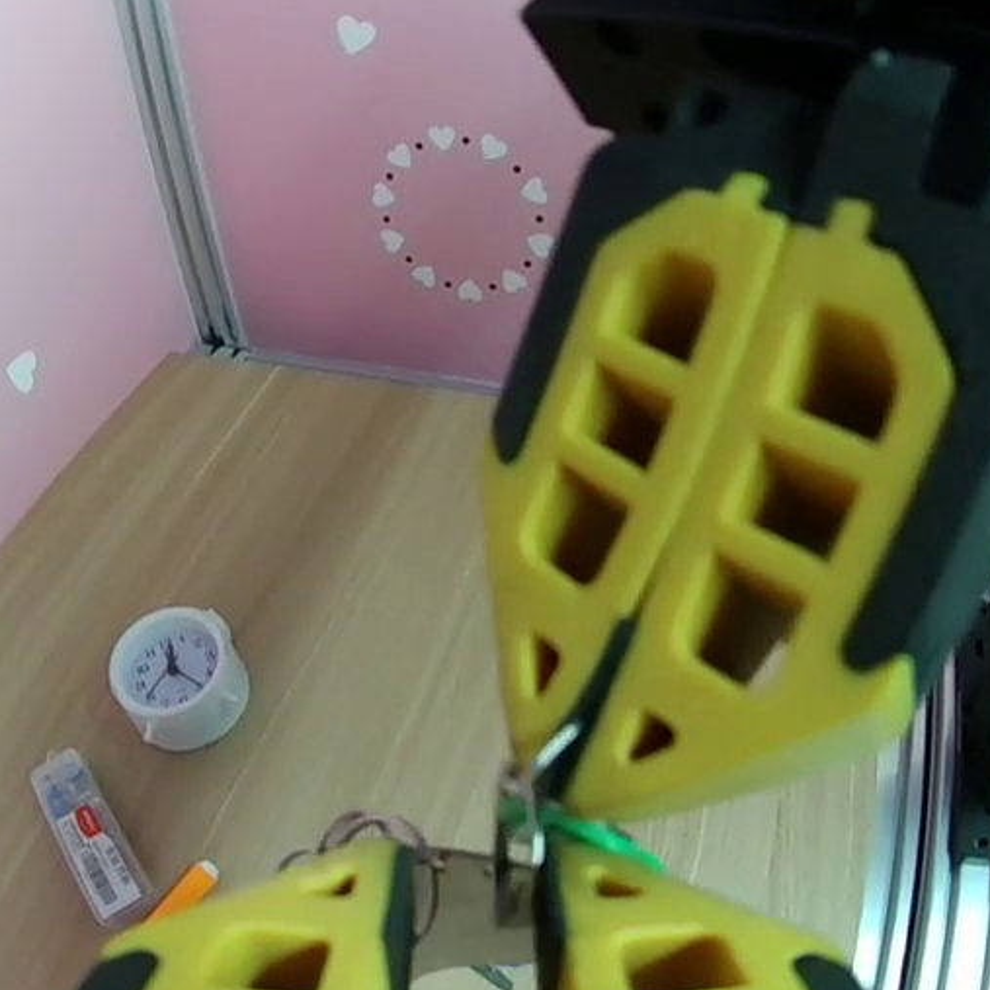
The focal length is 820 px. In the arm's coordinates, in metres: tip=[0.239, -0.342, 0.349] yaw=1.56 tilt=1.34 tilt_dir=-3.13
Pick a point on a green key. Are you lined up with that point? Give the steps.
Green key: pixel (596, 834)
Where the gripper would land if it went straight down: (492, 867)
Error right in the image: about 0.012 m
Error up in the image: about 0.000 m
Image right, in the arm's axes = (cos(yaw), sin(yaw)) = (cos(1.56), sin(1.56)) = (0.011, 1.000)
Image up, in the arm's axes = (-sin(yaw), cos(yaw)) = (-1.000, 0.011)
Move = error right * image right + error up * image up = 0.012 * (0.011, 1.000) + 0.000 * (-1.000, 0.011) = (0.000, 0.012) m
Goal = tip + move = (0.239, -0.342) + (0.000, 0.012) = (0.239, -0.330) m
Length of the move = sqrt(0.000^2 + 0.012^2) = 0.012 m
Lined up (within 0.02 m)? 0.012 < 0.02, so yes
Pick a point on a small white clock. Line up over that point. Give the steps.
Small white clock: pixel (176, 680)
Where the gripper would land if it went straight down: (492, 867)
Error right in the image: about -0.219 m
Error up in the image: about 0.241 m
Image right, in the arm's axes = (cos(yaw), sin(yaw)) = (cos(1.56), sin(1.56)) = (0.011, 1.000)
Image up, in the arm's axes = (-sin(yaw), cos(yaw)) = (-1.000, 0.011)
Move = error right * image right + error up * image up = -0.219 * (0.011, 1.000) + 0.241 * (-1.000, 0.011) = (-0.243, -0.216) m
Goal = tip + move = (0.239, -0.342) + (-0.243, -0.216) = (-0.004, -0.558) m
Length of the move = sqrt((-0.243)^2 + (-0.216)^2) = 0.325 m
Lined up already (within 0.02 m)? 0.325 >= 0.02, so no
